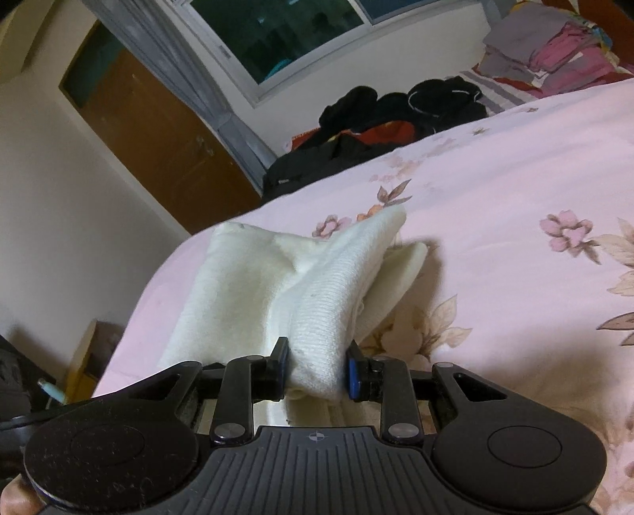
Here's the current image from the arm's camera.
Who's farther from the camera here, point (126,136) or point (170,402)?
Answer:
point (126,136)
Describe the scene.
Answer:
A black two-fingered gripper is holding a folded white cloth over a bed with pink floral bedding. Piles of dark and colourful fabric lie at the far side of the bed beneath a window. A brown door and a grey curtain are on the left.
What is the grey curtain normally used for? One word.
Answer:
Privacy
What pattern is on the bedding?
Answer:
Flowers and leaves
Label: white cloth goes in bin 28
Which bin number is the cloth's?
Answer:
The white cloth goes in bin 28.
